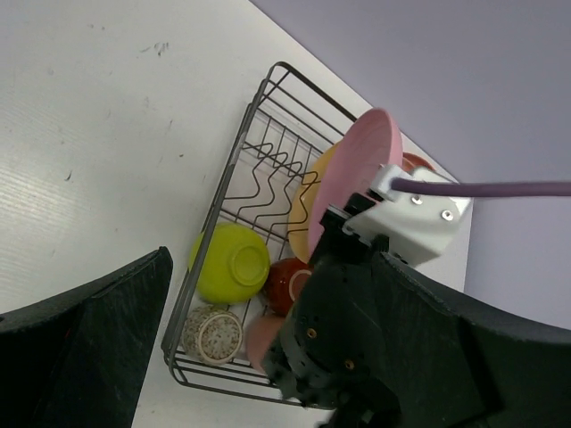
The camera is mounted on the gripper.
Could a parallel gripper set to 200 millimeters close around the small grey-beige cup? Yes
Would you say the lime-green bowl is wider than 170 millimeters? No
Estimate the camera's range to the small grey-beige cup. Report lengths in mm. Roughly 415 millimeters
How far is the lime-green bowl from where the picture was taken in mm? Roughly 417 millimeters
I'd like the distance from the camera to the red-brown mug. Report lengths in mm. Roughly 468 millimeters
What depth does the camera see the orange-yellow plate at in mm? Roughly 501 millimeters
